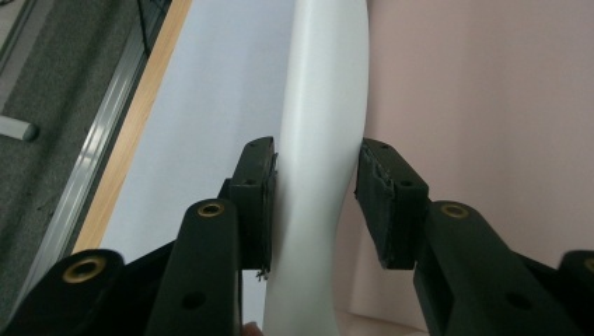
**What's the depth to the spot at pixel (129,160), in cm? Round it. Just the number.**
37

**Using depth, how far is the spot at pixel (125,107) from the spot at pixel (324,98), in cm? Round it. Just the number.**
130

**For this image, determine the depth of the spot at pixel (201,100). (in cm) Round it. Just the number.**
37

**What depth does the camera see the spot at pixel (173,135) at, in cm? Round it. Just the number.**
37

